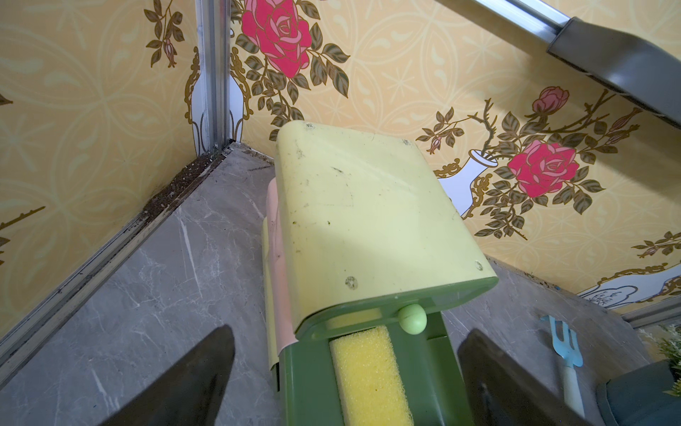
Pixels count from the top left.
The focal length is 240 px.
(1) Tell me the distance from the viewpoint to the point at (402, 187). (Unit: centimeters) A rough figure will do. Don't use digits.
Solution: Twenty-six centimetres.
(2) How much distance lies between the point at (328, 45) and the point at (438, 184), point to point? (Unit: centimeters) A rough figure will do. Don't use digits.
Solution: Thirty centimetres.
(3) Which is further into the scene, the point at (427, 216) or the point at (128, 165)?
Solution: The point at (128, 165).
(4) What depth does the camera see the point at (194, 220) at? (Unit: centimeters) A rough figure will do. Don't use digits.
Solution: Forty centimetres.
